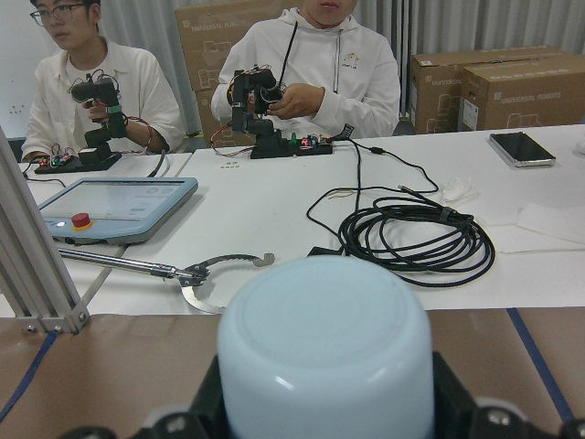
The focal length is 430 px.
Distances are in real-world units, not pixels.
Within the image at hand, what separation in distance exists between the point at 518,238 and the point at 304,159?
49.5cm

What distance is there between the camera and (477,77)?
242.3 cm

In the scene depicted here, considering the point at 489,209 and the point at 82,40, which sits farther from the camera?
the point at 82,40

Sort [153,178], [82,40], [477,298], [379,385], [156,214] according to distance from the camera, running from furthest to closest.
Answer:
[82,40] > [153,178] > [156,214] > [477,298] > [379,385]

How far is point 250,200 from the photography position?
84.6cm

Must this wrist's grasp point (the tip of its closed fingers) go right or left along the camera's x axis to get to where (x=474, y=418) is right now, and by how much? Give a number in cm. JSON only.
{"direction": "right", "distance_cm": 3.5}

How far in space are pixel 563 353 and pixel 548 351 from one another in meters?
0.012

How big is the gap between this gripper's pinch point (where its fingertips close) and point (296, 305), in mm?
56

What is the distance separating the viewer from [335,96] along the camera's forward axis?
4.040ft

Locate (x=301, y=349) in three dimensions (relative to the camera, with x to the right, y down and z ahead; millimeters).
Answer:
(2, 31, 102)

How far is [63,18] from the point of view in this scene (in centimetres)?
123.4

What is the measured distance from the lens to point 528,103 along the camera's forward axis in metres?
2.351

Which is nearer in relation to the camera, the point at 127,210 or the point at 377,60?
the point at 127,210

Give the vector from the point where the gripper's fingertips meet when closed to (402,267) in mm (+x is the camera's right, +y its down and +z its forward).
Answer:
(143, 11, 449)

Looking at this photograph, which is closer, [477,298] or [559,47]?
[477,298]

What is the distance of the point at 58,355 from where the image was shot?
433 mm

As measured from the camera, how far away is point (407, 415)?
0.338 ft

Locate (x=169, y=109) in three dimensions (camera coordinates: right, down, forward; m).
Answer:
(-0.414, -0.366, 1.411)

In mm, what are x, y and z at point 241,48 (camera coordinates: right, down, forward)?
(-171, -557, 1379)

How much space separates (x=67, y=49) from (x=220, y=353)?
151.5 centimetres

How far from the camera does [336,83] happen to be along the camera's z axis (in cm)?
128.9

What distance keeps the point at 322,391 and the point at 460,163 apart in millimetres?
889

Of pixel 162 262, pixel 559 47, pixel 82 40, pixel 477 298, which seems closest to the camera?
pixel 477 298

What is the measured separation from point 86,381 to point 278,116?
36.41 inches

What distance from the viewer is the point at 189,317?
464mm

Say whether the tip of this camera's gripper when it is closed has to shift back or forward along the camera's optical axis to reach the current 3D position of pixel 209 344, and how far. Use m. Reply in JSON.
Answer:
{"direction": "forward", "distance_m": 0.269}

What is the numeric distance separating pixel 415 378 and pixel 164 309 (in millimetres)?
543
